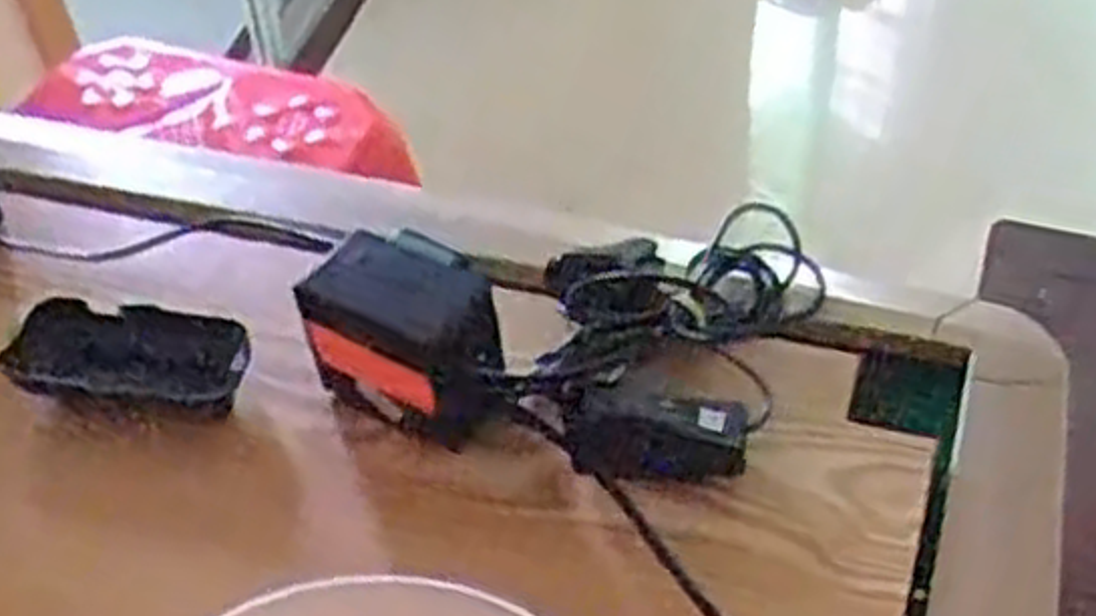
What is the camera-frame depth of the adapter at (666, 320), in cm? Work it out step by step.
Opposite edges: (548, 288), (826, 288)
Actual size across the view ≈ 13.0 cm
Size in the image = 826 - 548 = 278 px
Focal length ≈ 1380 px
Distance = focal length * actual size / size in the image = 1380 * 13.0 / 278 = 64.5 cm
